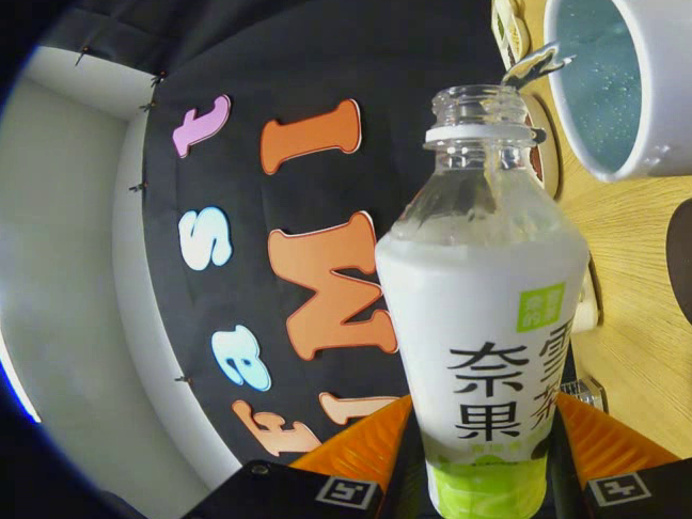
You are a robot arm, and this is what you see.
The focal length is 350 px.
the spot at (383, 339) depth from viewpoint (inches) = 30
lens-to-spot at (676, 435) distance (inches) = 8
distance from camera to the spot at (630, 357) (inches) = 12
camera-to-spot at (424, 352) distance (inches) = 4
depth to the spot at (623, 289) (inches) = 12
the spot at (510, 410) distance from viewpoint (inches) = 3
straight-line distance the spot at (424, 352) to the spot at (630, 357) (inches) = 15
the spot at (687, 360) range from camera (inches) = 7
